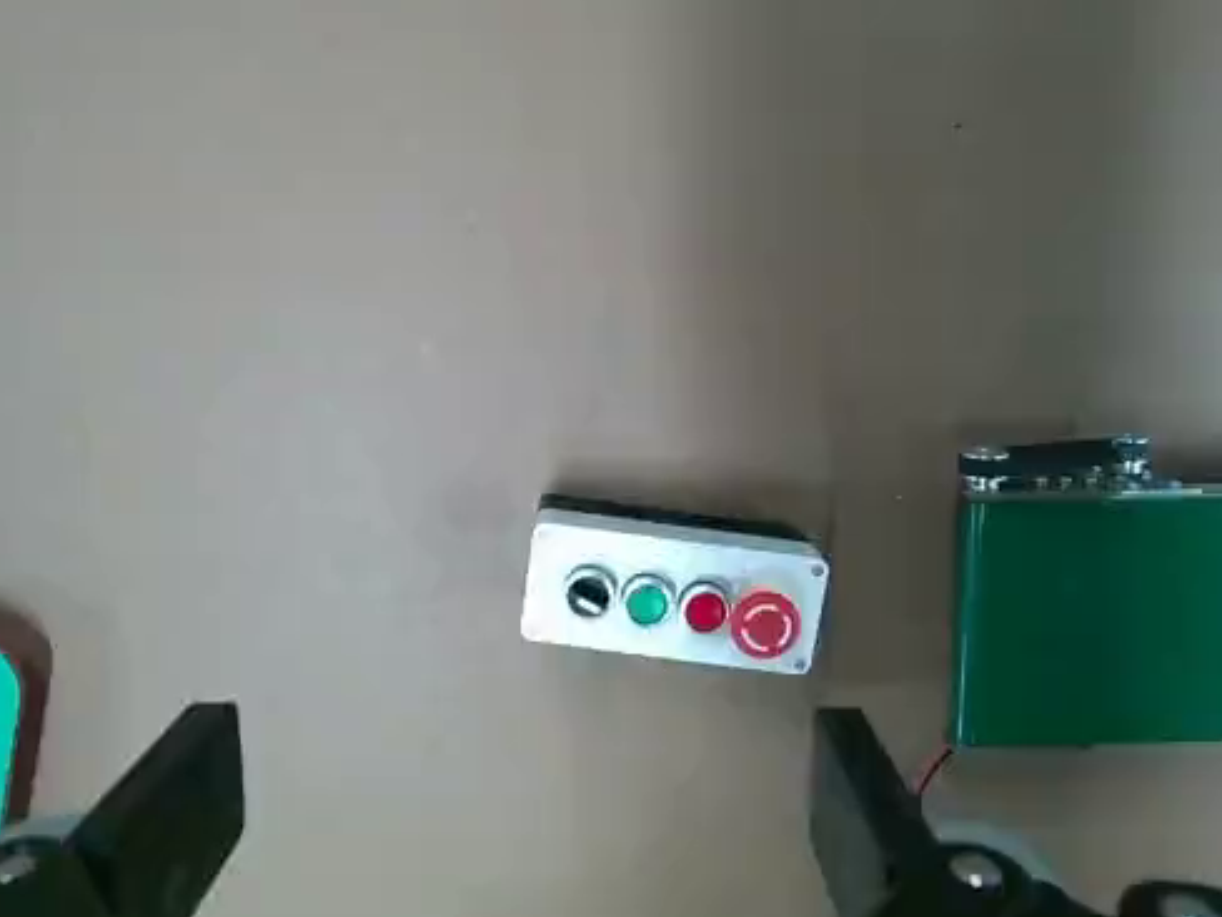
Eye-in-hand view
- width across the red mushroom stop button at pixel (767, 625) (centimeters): 3.8
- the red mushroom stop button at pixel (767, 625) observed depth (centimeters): 54.0
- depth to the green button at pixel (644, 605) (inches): 21.5
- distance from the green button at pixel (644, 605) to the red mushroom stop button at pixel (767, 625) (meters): 0.069
